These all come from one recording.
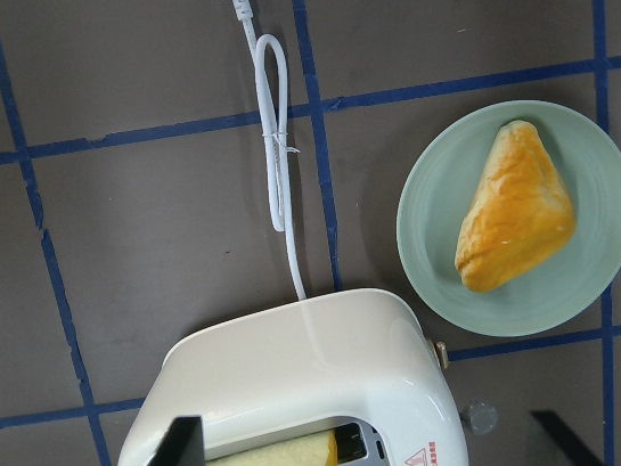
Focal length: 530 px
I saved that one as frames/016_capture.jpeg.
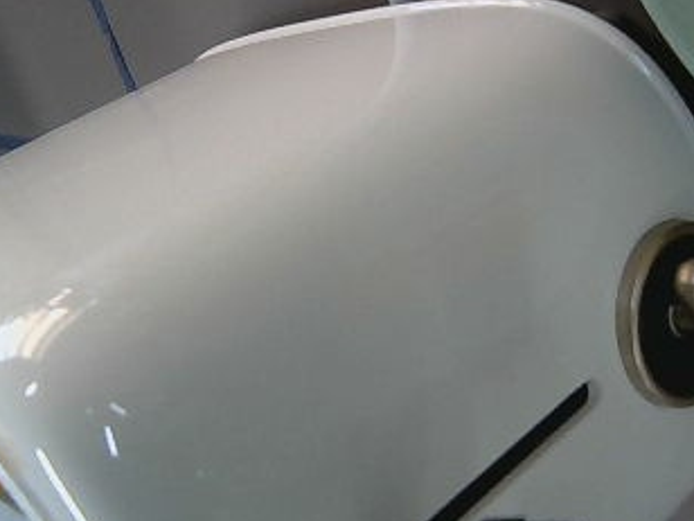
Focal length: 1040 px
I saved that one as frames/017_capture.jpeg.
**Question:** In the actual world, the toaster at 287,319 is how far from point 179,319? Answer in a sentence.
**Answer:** The real-world distance between the toaster at 287,319 and point 179,319 is approximately 0.7 in.

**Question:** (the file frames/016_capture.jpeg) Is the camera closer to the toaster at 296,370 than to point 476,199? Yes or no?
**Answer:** yes

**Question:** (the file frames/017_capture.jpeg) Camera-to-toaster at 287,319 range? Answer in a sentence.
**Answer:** The toaster at 287,319 sits 6.8 in from the camera.

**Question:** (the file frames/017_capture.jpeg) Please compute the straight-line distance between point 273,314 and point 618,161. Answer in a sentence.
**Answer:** The straight-line distance between point 273,314 and point 618,161 is 3.2 in.

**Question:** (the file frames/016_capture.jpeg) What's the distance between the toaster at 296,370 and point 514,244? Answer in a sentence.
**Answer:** distance from the toaster at 296,370 to point 514,244 is roughly 7.9 in

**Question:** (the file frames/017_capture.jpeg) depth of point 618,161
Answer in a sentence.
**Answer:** Point 618,161 is at a depth of 8.1 in.

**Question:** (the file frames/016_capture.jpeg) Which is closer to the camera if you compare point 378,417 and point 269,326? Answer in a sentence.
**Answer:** Between point 269,326 and point 378,417, the nearer to the camera turns out to be point 378,417.

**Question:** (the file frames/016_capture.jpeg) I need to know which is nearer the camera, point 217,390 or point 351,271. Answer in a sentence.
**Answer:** Between point 351,271 and point 217,390, the nearer to the camera turns out to be point 217,390.

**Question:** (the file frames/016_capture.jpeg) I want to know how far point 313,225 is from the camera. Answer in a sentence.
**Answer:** The scene depth at point 313,225 is 18.0 in.

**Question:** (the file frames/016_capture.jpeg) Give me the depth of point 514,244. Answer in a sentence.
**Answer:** Point 514,244 appears at a camera distance of 16.3 in.

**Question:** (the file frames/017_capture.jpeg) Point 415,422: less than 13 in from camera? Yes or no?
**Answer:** yes

